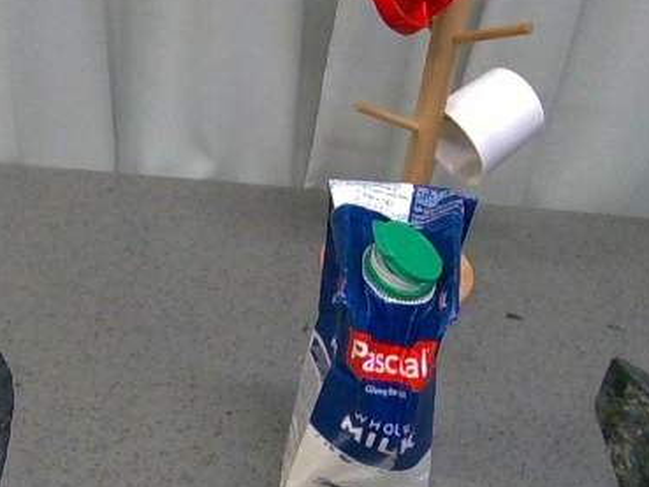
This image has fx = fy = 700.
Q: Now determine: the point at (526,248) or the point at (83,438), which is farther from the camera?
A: The point at (526,248)
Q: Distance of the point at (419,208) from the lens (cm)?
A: 31.0cm
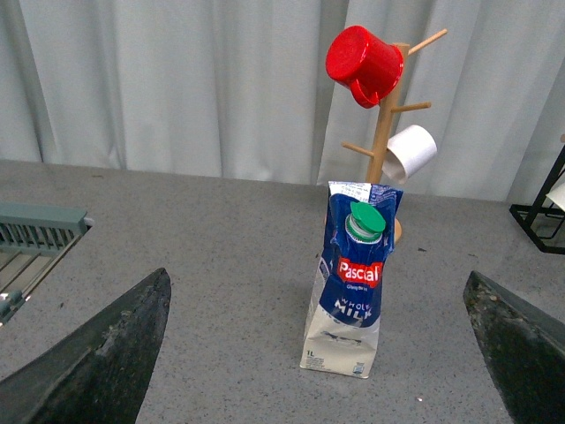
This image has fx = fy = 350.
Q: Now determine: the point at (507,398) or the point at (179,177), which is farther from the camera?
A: The point at (179,177)
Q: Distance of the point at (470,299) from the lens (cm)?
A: 9.7cm
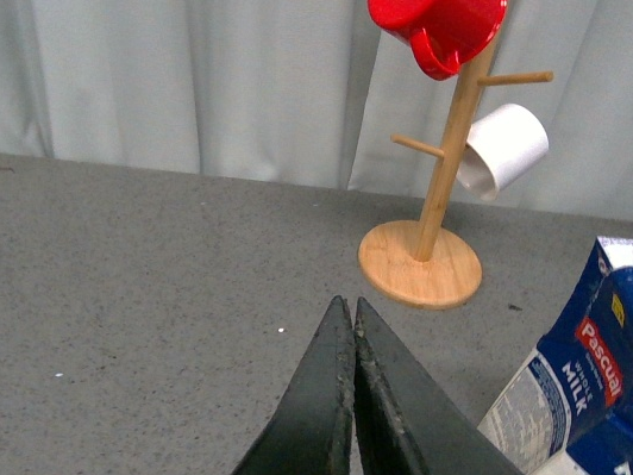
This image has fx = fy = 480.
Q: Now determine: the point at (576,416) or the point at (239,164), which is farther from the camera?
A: The point at (239,164)
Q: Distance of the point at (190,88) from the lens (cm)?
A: 55.8cm
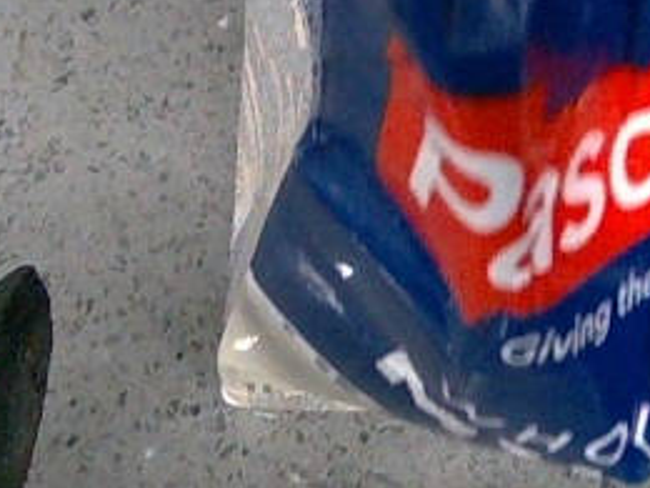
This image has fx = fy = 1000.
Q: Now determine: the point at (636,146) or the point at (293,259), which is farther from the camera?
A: The point at (293,259)
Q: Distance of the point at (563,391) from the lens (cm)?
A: 7.5cm
